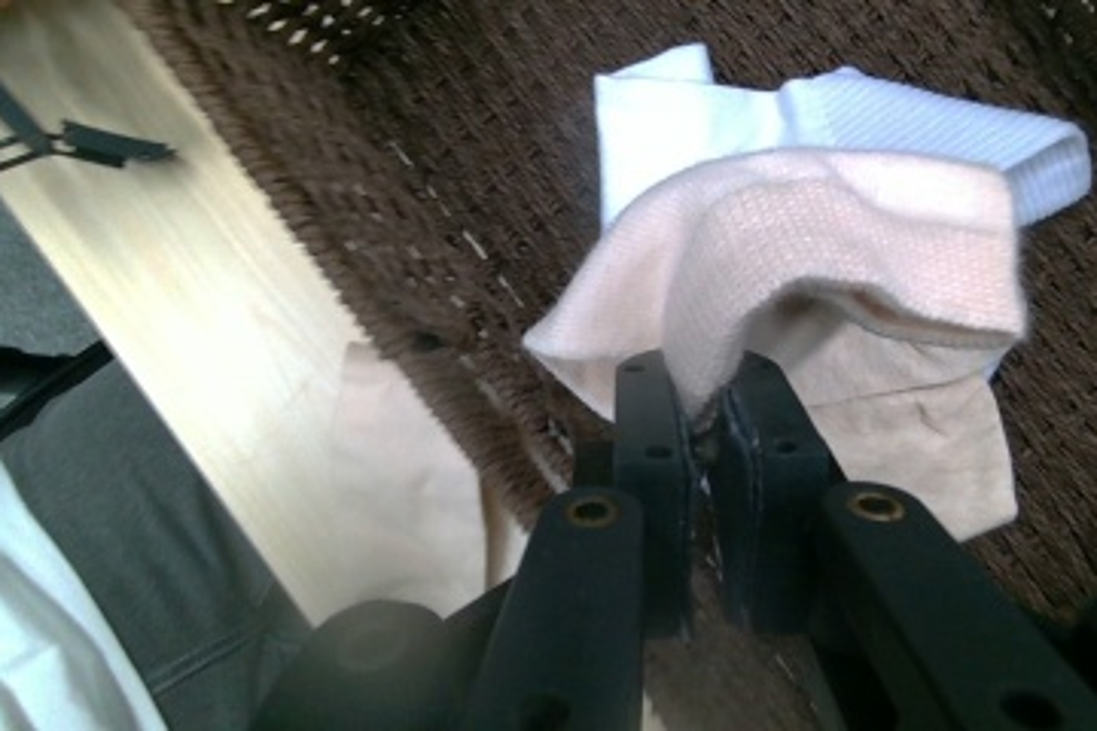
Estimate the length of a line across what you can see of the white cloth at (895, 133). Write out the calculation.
True size ≈ 17.6 cm
Edges: (598, 135), (1080, 132)
Size in pixels = √((1080 - 598)² + (135 - 132)²) = 482 px
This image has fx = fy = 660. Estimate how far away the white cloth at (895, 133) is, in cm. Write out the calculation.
Distance = focal length · true size / size in pixels = 660 · 17.6 / 482 = 24.1 cm
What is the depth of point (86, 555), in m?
0.40
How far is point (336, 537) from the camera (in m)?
0.31
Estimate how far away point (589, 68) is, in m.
0.28
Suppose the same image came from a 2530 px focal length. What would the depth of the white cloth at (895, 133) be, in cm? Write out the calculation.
Distance = focal length · true size / size in pixels = 2530 · 17.6 / 482 = 92.4 cm
